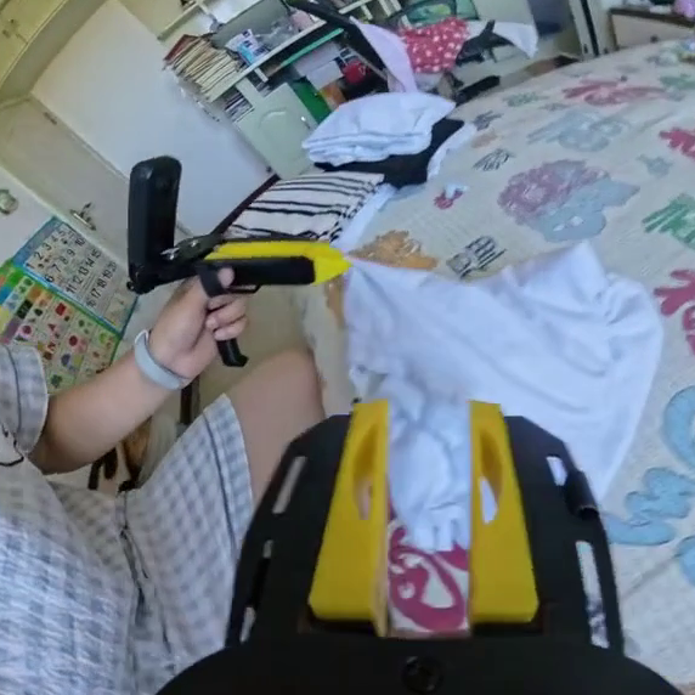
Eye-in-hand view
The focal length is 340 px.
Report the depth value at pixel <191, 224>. 99.9 inches
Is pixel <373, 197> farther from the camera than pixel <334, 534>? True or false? true
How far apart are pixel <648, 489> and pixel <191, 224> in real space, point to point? 117.0 inches
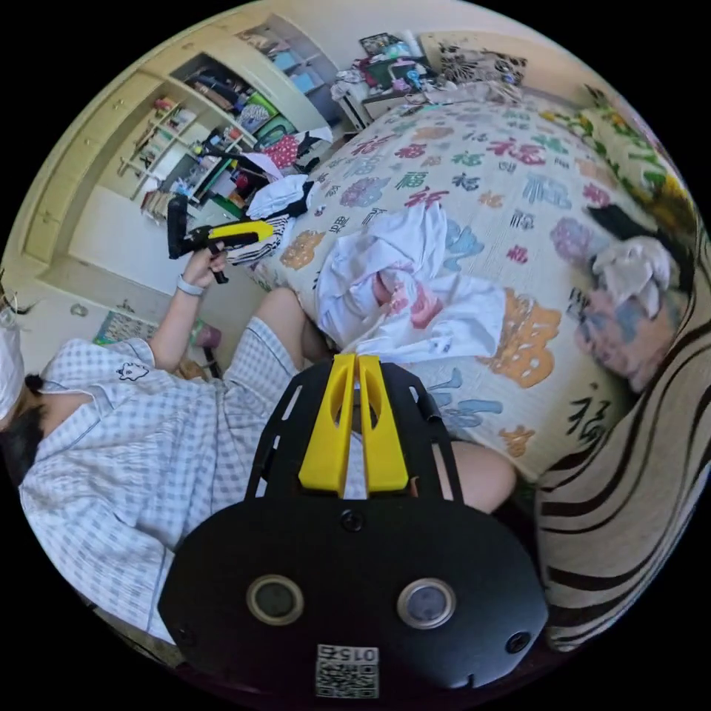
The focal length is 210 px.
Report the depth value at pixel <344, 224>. 20.4 inches
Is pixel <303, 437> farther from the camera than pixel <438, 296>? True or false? false
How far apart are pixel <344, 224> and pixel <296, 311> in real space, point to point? 11.2 inches
